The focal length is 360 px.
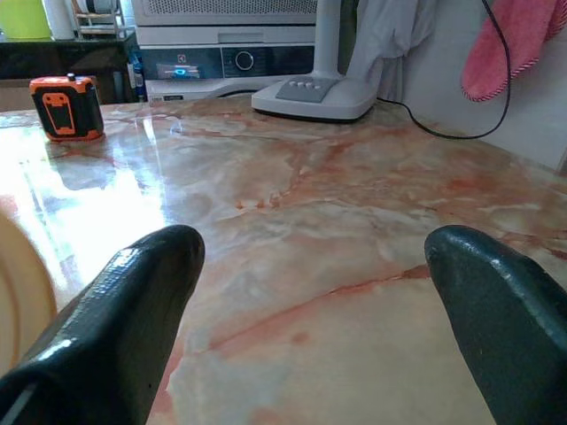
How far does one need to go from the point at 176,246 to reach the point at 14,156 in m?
0.582

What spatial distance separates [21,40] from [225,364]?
1.151 m

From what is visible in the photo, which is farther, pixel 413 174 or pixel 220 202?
pixel 413 174

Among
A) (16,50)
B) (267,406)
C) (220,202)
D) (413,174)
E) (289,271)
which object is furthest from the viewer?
(16,50)

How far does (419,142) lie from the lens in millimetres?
583

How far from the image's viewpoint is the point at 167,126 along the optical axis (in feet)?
2.132

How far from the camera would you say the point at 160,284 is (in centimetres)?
7.7

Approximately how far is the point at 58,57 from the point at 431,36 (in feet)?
3.198

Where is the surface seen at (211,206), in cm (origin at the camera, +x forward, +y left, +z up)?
(39.5, 8.0, 0.4)

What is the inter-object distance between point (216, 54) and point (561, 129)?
2.650 feet

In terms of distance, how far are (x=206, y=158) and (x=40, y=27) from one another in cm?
89.2

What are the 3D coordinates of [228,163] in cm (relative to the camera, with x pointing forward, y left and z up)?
(50.1, 7.7, 6.6)

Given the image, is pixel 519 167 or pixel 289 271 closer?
pixel 289 271

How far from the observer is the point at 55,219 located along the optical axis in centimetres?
37.3

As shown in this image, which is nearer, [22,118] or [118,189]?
[118,189]

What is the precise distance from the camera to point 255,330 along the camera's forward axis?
0.247 m

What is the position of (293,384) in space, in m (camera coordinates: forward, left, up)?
(0.212, -0.006, -0.104)

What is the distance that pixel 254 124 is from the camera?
66.5 centimetres

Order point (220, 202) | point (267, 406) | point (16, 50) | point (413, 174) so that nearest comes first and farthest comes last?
1. point (267, 406)
2. point (220, 202)
3. point (413, 174)
4. point (16, 50)

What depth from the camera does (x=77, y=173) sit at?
472 mm

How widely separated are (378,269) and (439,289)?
8.36 inches

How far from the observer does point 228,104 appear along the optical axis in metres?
0.791

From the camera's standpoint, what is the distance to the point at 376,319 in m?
0.256
